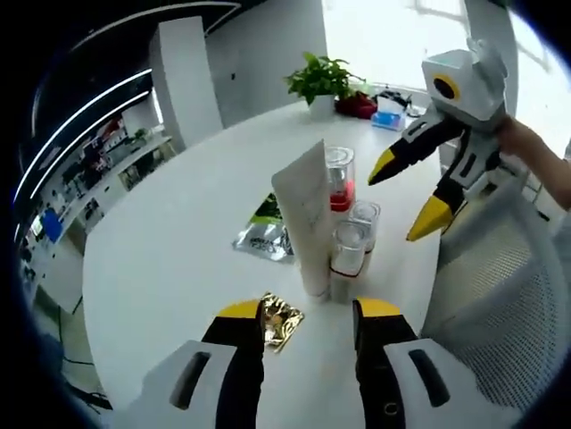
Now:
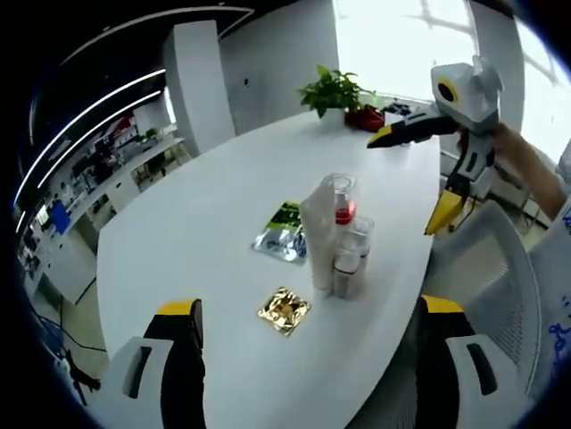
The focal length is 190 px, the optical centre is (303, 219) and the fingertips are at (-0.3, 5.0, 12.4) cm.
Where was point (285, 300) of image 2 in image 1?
[273, 309]
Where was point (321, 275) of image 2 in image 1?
[314, 278]
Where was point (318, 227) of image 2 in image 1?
[302, 214]
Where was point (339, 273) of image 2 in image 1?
[337, 276]
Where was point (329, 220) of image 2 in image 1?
[320, 205]
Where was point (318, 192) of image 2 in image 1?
[302, 164]
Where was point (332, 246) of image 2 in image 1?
[326, 240]
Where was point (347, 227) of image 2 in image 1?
[346, 214]
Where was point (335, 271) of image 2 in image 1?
[331, 273]
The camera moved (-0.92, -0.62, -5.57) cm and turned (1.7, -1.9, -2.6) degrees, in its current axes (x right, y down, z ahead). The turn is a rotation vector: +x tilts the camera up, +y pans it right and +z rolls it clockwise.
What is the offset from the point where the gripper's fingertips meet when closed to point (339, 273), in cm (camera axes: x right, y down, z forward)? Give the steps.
Match in image 1: (337, 276)
Lens distortion: small
With the camera's turn undone = (337, 276) rotated by (-1.7, 1.9, 2.6) degrees = (341, 284)
Shift in y = 284 - 273 = 11 px
Pixels from centre = 284 - 219 = 65 px
Depth = (focal length × move down - pixels from centre × move ahead) / shift = (190 × (-0.62) - 65 × (-5.57)) / 11 = (-117.8 - (-362.05)) / 11 = 244.25 / 11 = 22.2 cm
Right of the camera ≈ 4.4 cm
Down from the camera ≈ 6.6 cm
From the fingertips = (right, down, depth) - fingertips = (4.4, 6.6, 22.2) - (-0.3, 5.0, 12.4) = (4.7, 1.6, 9.8) cm
Between the fingers? no
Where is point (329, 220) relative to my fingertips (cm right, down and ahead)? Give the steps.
Match in image 1: (320, 205)
Lens distortion: small
With the camera's turn undone = (320, 205) rotated by (-1.7, 1.9, 2.6) degrees = (327, 212)
Shift in y = 212 - 220 = -8 px, too small to triangulate
Depth ≈ 19.1 cm
Right of the camera = (x - centre x) × depth / focal length = (329 - 303) × 19.1 / 190 = 2.6 cm
Down from the camera = (y - centre y) × depth / focal length = (220 - 219) × 19.1 / 190 = 0.1 cm
From the fingertips = (right, down, depth) - fingertips = (2.6, 0.1, 19.1) - (-0.3, 5.0, 12.4) = (2.9, -4.9, 6.7) cm
Between the fingers? no
